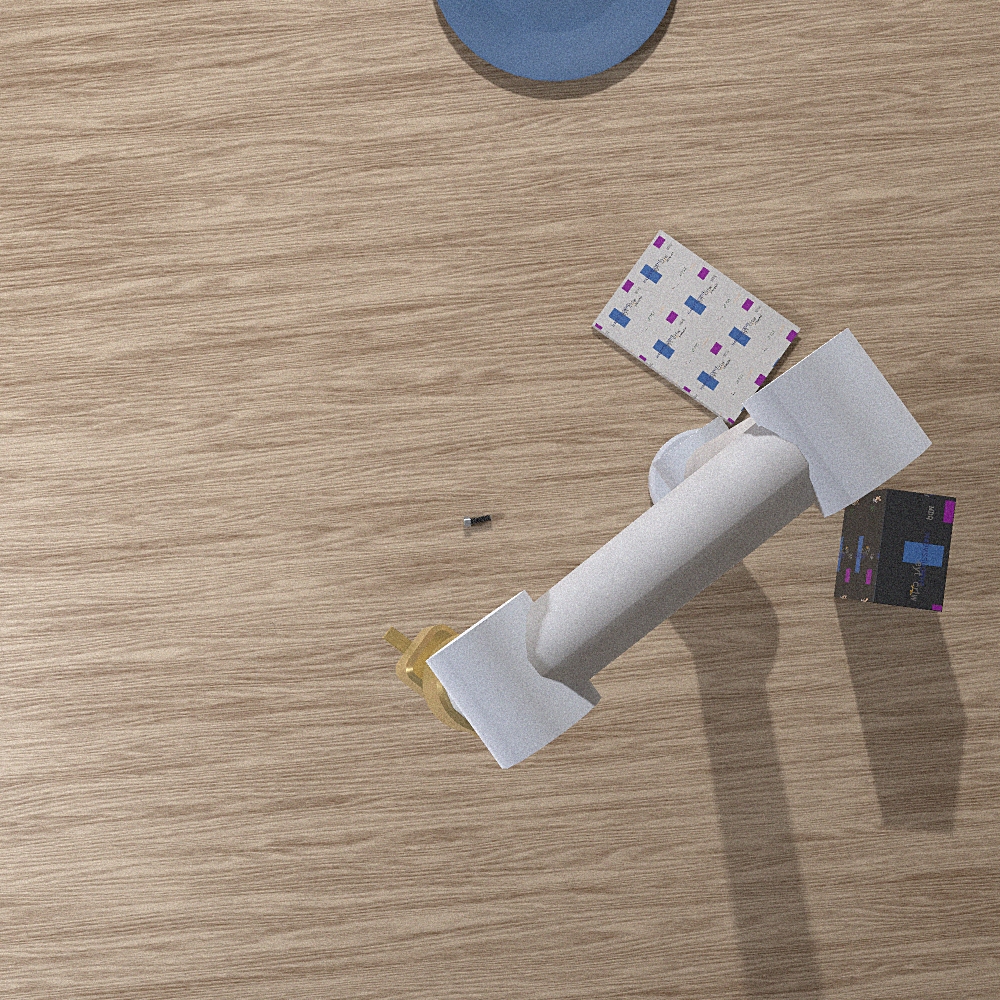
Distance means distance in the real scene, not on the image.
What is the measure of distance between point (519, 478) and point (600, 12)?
490 mm

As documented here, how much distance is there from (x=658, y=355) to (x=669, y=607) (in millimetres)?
678

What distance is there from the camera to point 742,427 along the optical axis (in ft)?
3.863

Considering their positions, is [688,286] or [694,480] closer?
[694,480]

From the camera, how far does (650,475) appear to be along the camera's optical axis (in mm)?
1615

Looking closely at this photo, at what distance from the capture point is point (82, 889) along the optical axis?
5.375 ft

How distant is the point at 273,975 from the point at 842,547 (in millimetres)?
726

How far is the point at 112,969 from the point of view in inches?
64.38

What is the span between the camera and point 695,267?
164.1 centimetres

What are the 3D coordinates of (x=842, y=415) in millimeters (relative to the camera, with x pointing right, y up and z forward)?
(201, 50, 941)

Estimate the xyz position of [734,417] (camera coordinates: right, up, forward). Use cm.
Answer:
(24.0, 8.4, 163.6)

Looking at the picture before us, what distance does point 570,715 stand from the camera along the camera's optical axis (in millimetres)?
1008

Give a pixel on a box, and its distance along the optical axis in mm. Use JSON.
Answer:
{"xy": [896, 549], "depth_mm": 1457}

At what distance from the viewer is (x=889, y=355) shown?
164.5 cm

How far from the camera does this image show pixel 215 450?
65.00 inches

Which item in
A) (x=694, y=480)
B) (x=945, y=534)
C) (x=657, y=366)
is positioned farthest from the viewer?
(x=657, y=366)

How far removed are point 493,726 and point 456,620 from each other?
630mm

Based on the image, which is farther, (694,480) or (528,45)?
(528,45)
